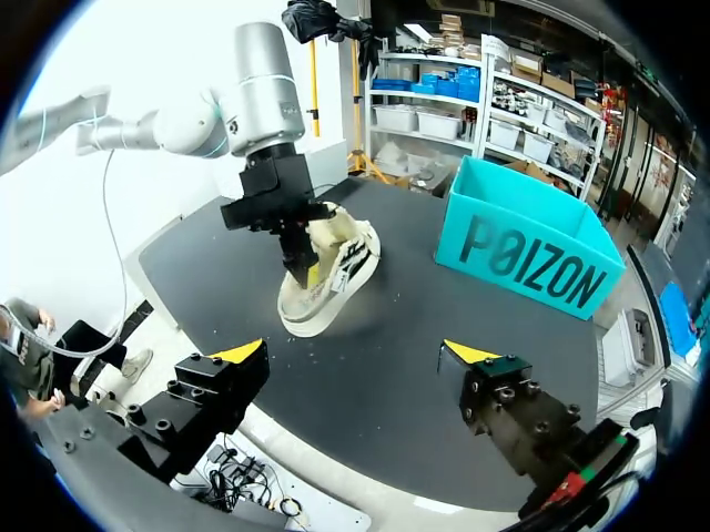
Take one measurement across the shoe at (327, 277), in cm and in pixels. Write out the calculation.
Physical size: about 19.7 cm
Edge pixels: (301, 336), (354, 219)
Size in pixels = sqrt((354 - 301)^2 + (336 - 219)^2) = 128 px
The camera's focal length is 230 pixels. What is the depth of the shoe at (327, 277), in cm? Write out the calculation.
Depth = focal length * physical size / size in pixels = 230 * 19.7 / 128 = 35.4 cm
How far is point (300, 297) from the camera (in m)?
0.341
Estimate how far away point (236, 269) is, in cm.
44.7
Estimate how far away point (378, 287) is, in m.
0.408
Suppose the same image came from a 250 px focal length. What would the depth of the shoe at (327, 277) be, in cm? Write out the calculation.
Depth = focal length * physical size / size in pixels = 250 * 19.7 / 128 = 38.5 cm
